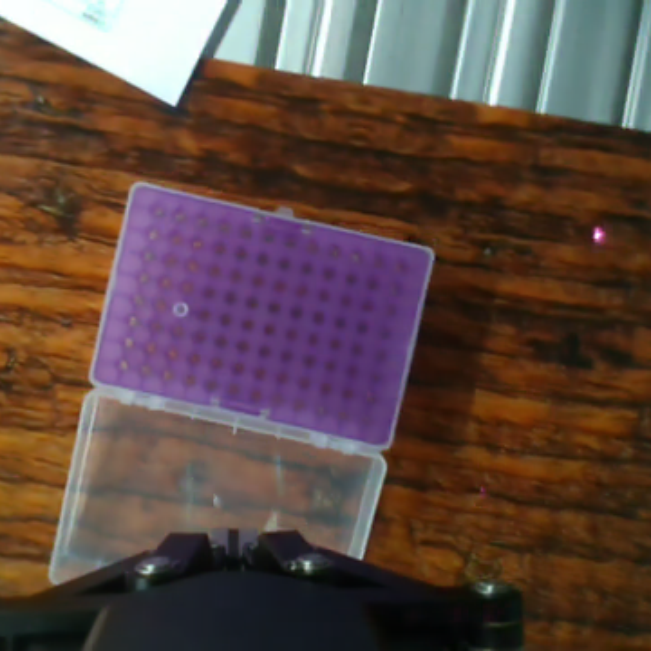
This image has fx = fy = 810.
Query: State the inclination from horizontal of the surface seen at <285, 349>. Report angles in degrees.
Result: 1 deg
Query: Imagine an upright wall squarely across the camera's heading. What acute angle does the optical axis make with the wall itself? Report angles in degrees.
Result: 5 deg
